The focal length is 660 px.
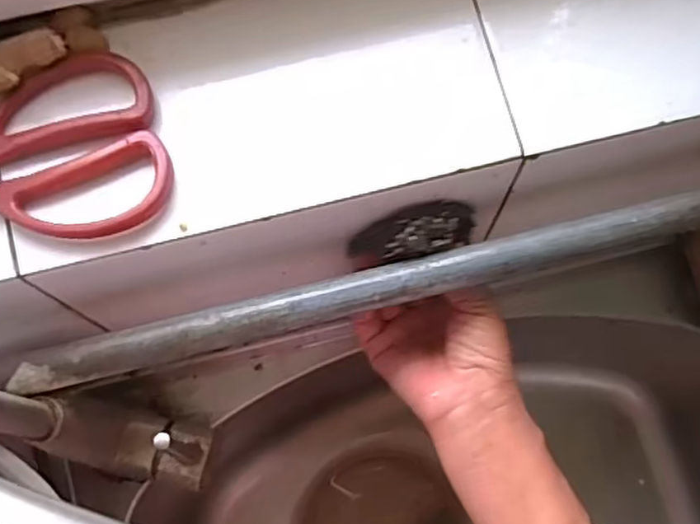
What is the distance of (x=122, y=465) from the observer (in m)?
0.399

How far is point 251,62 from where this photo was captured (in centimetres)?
39.2

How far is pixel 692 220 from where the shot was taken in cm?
35.7

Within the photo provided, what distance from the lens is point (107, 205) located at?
0.329 metres

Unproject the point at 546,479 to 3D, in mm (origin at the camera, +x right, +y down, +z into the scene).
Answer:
(108, 121, 342)

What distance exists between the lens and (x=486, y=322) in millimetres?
368

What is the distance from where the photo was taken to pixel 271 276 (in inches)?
15.98

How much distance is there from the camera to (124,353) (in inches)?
13.25

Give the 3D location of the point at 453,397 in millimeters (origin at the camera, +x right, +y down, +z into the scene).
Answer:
(58, 78, 355)

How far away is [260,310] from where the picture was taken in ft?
1.113

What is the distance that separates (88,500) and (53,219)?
230 millimetres

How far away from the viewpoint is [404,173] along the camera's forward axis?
34.1 centimetres

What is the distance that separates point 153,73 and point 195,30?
0.032 m

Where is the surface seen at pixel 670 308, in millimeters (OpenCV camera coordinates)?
(247, 39, 494)
